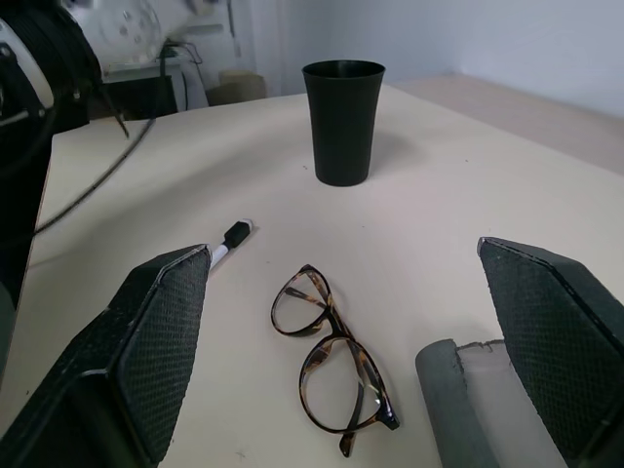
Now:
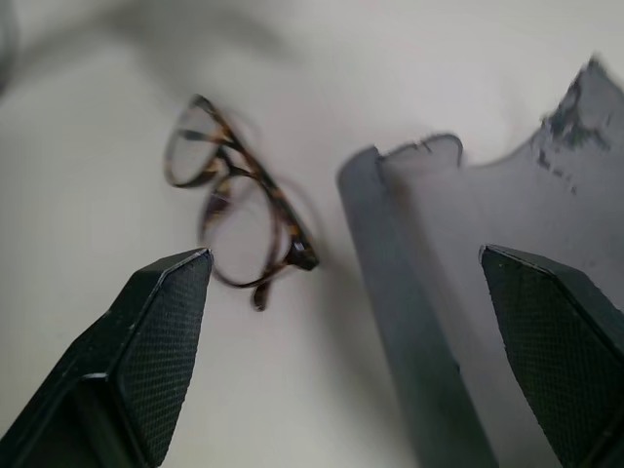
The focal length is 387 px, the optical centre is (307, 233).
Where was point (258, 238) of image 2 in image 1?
[346, 392]
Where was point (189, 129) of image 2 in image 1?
[292, 287]
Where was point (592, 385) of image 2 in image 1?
on the gripper
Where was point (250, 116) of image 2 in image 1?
[342, 288]
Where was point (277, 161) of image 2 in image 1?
[364, 330]
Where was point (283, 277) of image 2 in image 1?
[366, 431]
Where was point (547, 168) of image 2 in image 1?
hidden
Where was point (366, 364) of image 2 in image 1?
out of view
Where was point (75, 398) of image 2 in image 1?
on the gripper
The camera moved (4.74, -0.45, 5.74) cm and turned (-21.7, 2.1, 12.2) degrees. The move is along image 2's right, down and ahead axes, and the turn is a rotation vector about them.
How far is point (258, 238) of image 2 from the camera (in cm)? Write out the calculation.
Match in image 1: (346, 392)
Lens distortion: small
Without the rotation = (346, 392) rotated by (21.7, -2.1, -12.2) degrees = (345, 229)
Shift in x = 345 - 258 = 87 px
Pixels from centre = 345 - 307 = 38 px
Depth = (focal length * move right - pixels from centre * move ahead) / shift = (387 * 4.74 - 38 * 5.74) / 87 = (1834.38 - 218.12) / 87 = 1616.26 / 87 = 18.6 cm
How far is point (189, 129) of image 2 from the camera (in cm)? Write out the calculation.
Match in image 1: (292, 287)
Lens distortion: small
Without the rotation = (292, 287) rotated by (21.7, -2.1, -12.2) degrees = (273, 143)
Shift in x = 273 - 189 = 84 px
Pixels from centre = 273 - 307 = -34 px
Depth = (focal length * move right - pixels from centre * move ahead) / shift = (387 * 4.74 - (-34) * 5.74) / 84 = (1834.38 - (-195.16)) / 84 = 2029.54 / 84 = 24.2 cm
